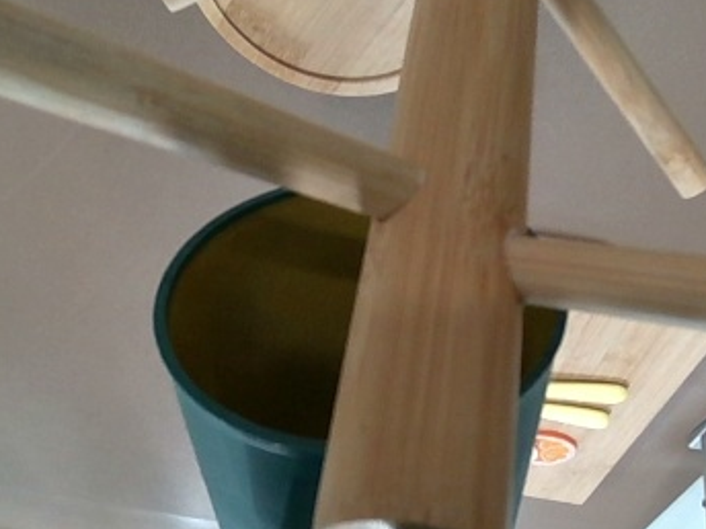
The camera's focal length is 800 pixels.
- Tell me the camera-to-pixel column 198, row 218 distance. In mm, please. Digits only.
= 513
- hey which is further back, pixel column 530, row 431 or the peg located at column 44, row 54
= pixel column 530, row 431
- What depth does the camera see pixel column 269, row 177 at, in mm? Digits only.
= 106
